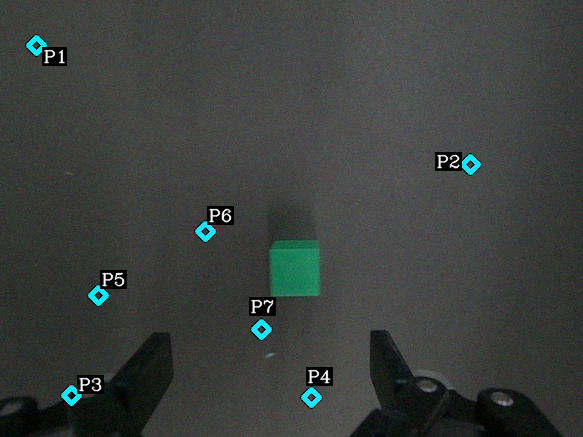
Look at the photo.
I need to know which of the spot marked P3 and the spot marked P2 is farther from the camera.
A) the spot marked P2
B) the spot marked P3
A) the spot marked P2
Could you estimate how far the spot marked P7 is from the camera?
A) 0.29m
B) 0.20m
A) 0.29m
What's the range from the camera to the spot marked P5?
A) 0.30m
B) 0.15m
A) 0.30m
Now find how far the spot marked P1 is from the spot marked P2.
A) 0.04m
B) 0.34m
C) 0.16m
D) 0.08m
B) 0.34m
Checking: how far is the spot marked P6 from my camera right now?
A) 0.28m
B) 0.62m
A) 0.28m
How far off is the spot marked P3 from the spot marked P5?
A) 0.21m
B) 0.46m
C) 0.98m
A) 0.21m
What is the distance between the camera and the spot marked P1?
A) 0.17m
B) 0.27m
B) 0.27m
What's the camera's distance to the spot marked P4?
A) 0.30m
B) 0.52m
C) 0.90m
A) 0.30m
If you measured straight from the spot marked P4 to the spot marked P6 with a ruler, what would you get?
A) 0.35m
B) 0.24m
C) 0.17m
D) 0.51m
C) 0.17m
